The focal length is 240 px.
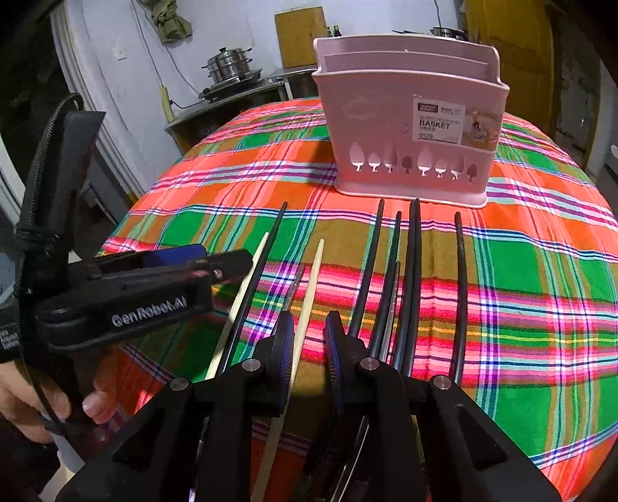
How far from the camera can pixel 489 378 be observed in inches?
3.50

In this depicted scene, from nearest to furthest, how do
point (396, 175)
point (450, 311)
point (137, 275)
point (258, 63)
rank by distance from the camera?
1. point (137, 275)
2. point (450, 311)
3. point (396, 175)
4. point (258, 63)

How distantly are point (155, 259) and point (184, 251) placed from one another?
27 mm

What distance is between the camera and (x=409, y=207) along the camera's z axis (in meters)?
0.183

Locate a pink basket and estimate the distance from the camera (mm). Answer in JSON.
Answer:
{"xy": [409, 128], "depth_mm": 142}

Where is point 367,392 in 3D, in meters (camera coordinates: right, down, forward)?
(0.019, 0.042, 0.065)

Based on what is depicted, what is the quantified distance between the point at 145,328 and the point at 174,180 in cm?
32.8

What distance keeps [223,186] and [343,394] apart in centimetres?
25.8

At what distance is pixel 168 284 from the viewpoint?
86mm

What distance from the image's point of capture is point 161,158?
110.7cm

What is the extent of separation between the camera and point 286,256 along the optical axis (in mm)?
177

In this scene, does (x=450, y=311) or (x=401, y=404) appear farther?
(x=450, y=311)

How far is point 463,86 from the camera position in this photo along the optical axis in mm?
97

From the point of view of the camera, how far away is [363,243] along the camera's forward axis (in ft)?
0.549

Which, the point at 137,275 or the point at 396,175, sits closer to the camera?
the point at 137,275

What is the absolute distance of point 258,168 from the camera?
0.876 feet

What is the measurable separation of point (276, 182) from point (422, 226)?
150mm

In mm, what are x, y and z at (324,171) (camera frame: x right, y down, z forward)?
(18, -92, 238)
